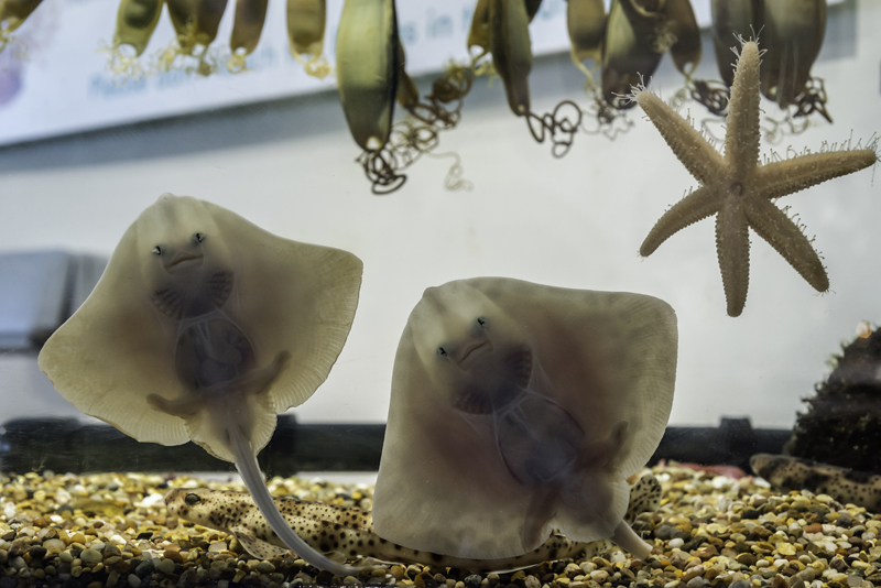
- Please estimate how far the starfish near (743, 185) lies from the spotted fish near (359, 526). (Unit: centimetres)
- Around 14.1 cm, point to point.
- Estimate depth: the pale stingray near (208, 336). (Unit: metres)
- Roughly 0.160 m.
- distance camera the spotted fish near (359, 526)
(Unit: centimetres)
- Roughly 16.4 cm.
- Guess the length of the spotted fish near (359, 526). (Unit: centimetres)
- It's 13.3 cm long.
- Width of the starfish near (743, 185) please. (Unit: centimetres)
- Looks like 7.1 cm.
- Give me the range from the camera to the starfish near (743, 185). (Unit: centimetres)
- I'd say 16.7 cm.
